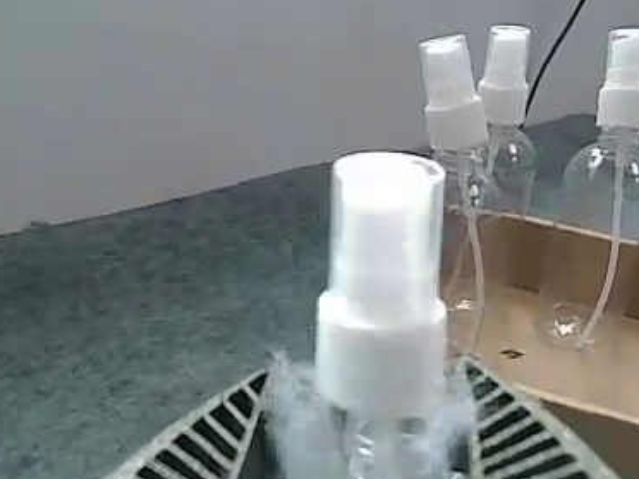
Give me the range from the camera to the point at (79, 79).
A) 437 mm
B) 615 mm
A
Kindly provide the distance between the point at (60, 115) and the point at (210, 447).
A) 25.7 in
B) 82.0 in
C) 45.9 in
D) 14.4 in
D
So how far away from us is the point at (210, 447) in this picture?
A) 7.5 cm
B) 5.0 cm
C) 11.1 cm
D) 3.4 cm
C
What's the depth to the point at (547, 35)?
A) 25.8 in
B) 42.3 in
A
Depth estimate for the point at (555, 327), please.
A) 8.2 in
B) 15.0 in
B
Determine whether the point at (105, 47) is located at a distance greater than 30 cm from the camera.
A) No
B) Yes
B
